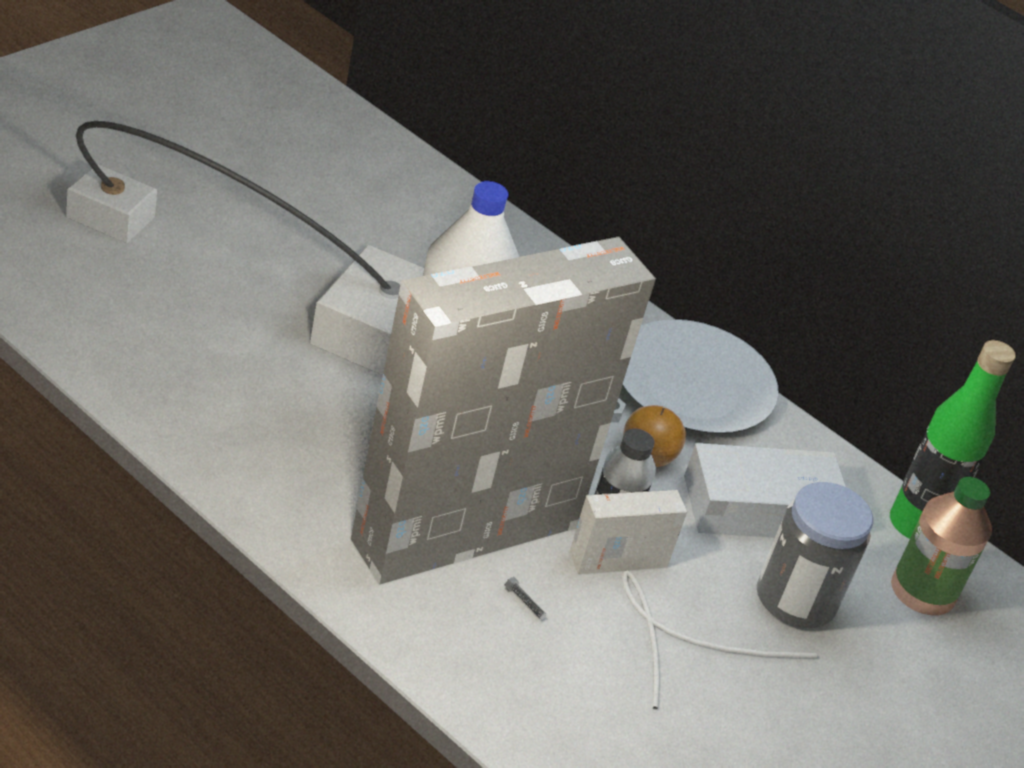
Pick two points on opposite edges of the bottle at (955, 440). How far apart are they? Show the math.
True span: about 5.8 cm
Opposite edges: (929, 427), (984, 455)
Span in the image = sqrt((984 - 929)^2 + (455 - 427)^2) = 62 px
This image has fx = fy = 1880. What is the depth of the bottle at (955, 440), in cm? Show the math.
Depth = focal length * true span / span in the image = 1880 * 5.8 / 62 = 175.9 cm
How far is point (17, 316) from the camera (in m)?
1.873
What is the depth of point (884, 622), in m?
1.787
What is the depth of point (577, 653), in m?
1.683
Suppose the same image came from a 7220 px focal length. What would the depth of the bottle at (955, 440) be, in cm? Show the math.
Depth = focal length * true span / span in the image = 7220 * 5.8 / 62 = 675.4 cm
